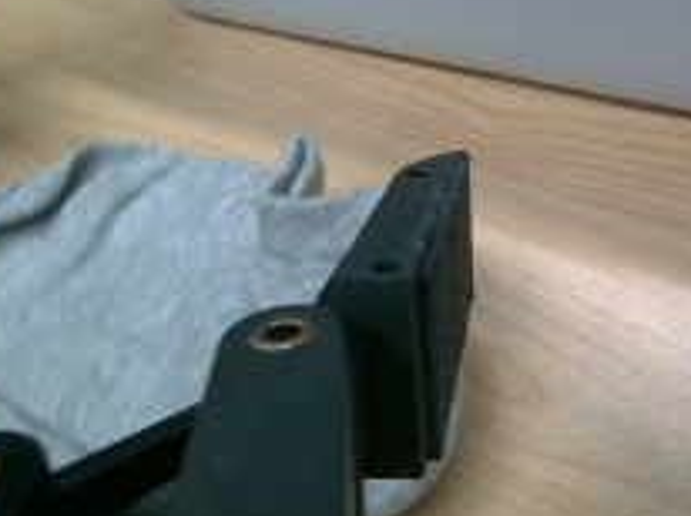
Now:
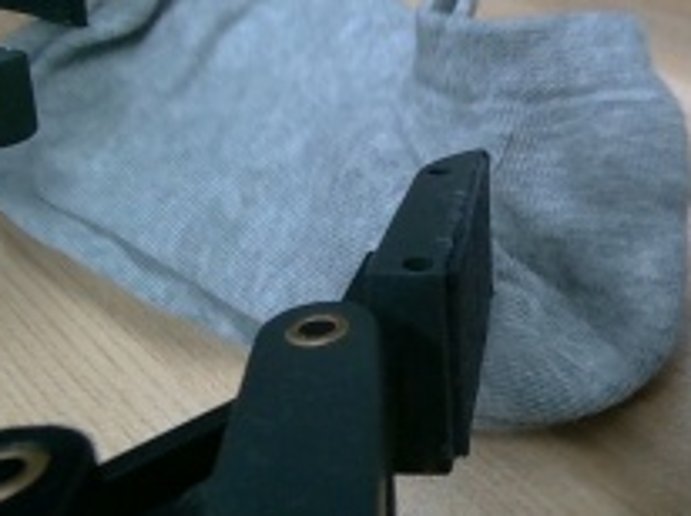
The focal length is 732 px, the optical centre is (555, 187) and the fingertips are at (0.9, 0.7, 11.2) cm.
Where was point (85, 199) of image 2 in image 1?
out of view
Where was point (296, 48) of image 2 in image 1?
[179, 224]
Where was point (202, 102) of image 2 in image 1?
[97, 275]
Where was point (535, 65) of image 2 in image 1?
[339, 232]
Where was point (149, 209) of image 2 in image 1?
[39, 375]
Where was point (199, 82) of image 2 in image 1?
[95, 257]
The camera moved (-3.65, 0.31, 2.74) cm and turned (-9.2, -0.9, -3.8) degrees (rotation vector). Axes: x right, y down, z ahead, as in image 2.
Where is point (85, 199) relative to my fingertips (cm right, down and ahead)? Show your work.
Match in image 1: out of view, so can't triangulate
Depth by eye ≈ 15.5 cm
Right of the camera ≈ -10.1 cm
Down from the camera ≈ 0.3 cm
From the fingertips = (right, down, depth) − fingertips = (-10.1, 0.3, 15.5) − (0.9, 0.7, 11.2) = (-11.0, -0.4, 4.3) cm
Would the fingertips close on that exact spot? no
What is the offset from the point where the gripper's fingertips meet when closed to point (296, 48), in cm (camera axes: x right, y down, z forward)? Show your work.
Match in image 1: (179, 224)
Lens distortion: small
Without the rotation = (179, 224) rotated by (9.2, 0.9, 3.8) degrees = (193, 82)
Shift in x = 193 − 296 = -103 px
Pixels from centre = 193 − 555 = -362 px
Depth = (focal length × move right − pixels from centre × move ahead) / shift = (732 × (-3.65) − (-362) × 2.74) / (-103) = (-2671.8 − (-991.88)) / (-103) = -1679.92 / (-103) = 16.3 cm
Right of the camera = (x − centre x) × depth / focal length = (296 − 555) × 16.3 / 732 = -5.8 cm
Down from the camera = (y − centre y) × depth / focal length = (48 − 187) × 16.3 / 732 = -3.1 cm
From the fingertips = (right, down, depth) − fingertips = (-5.8, -3.1, 16.3) − (0.9, 0.7, 11.2) = (-6.7, -3.8, 5.1) cm
Would the fingertips close on that exact spot? no
